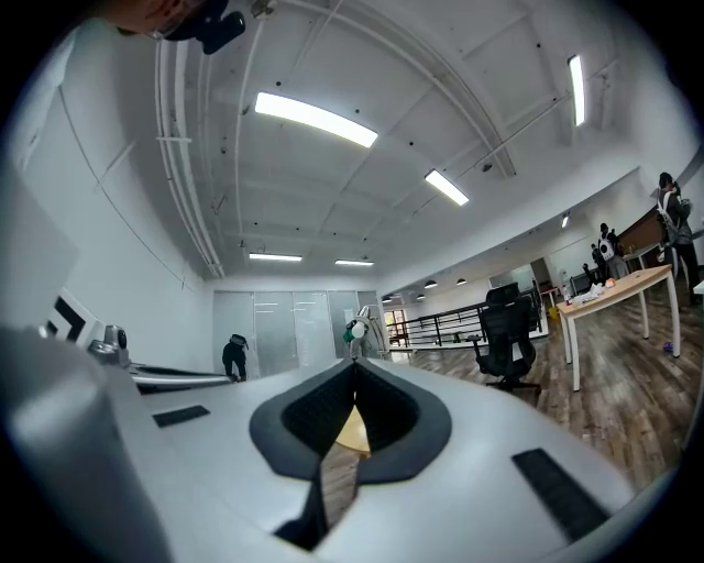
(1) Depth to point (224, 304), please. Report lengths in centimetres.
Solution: 385.6
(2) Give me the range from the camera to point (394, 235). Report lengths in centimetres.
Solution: 541.2
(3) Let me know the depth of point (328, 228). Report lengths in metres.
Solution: 4.591
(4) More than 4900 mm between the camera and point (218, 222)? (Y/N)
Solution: N.
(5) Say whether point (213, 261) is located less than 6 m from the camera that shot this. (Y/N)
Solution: Y.
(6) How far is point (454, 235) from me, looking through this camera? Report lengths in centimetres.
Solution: 392.8
